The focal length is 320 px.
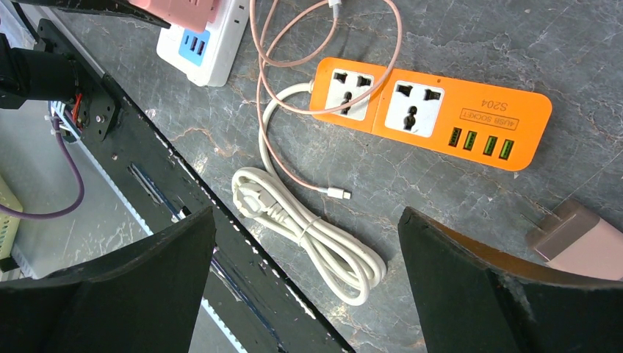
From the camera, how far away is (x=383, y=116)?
0.231 metres

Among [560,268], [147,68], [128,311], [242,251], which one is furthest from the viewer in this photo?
[147,68]

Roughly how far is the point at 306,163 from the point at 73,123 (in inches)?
15.29

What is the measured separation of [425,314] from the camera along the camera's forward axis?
115 mm

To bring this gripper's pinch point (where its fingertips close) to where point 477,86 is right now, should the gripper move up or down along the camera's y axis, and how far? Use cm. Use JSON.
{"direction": "up", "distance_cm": 7.5}

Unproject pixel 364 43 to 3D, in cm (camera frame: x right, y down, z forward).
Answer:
(4.4, -10.9, 25.9)

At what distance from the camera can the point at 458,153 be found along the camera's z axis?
212mm

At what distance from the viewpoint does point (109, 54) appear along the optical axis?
0.411m

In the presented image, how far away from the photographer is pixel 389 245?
0.910 feet

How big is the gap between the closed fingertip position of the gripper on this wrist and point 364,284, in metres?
0.129

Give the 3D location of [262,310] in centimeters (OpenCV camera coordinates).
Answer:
(-5.3, 15.0, 35.8)

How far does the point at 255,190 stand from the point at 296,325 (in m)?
0.157

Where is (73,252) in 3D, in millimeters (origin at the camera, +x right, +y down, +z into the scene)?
(-400, 127, 533)

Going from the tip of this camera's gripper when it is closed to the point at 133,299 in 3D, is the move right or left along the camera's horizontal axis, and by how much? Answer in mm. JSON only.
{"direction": "left", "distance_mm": 43}

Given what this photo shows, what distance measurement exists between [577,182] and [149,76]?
430mm

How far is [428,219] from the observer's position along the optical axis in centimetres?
12.1

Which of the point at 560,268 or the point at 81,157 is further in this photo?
the point at 81,157

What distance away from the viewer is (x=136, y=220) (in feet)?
1.434

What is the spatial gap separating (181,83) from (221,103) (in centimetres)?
6.4

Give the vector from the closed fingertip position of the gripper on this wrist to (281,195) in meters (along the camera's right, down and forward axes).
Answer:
(-0.025, 0.000, 0.144)

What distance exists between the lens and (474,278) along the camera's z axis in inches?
3.19

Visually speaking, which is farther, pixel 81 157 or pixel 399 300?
pixel 81 157

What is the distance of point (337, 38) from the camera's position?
26.9 centimetres

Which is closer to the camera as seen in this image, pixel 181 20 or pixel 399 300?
pixel 181 20

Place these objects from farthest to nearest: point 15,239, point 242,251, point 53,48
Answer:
point 15,239 > point 53,48 > point 242,251

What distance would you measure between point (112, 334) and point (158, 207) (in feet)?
1.209

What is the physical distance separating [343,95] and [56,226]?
0.576 meters
